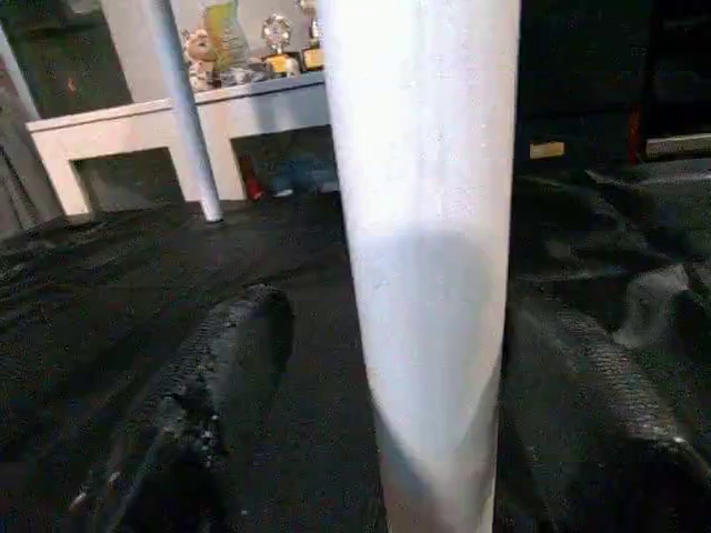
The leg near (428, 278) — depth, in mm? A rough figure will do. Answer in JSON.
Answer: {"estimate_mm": 73}
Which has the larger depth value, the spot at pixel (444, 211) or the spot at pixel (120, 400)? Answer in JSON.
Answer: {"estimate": "spot at pixel (120, 400)"}
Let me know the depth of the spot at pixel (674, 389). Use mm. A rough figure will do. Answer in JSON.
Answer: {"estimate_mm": 211}
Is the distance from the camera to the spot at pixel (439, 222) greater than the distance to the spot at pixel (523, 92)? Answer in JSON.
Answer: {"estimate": false}
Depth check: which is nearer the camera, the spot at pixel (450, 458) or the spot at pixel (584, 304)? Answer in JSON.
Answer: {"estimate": "spot at pixel (450, 458)"}
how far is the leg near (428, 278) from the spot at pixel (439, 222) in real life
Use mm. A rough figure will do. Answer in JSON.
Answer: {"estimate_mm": 10}
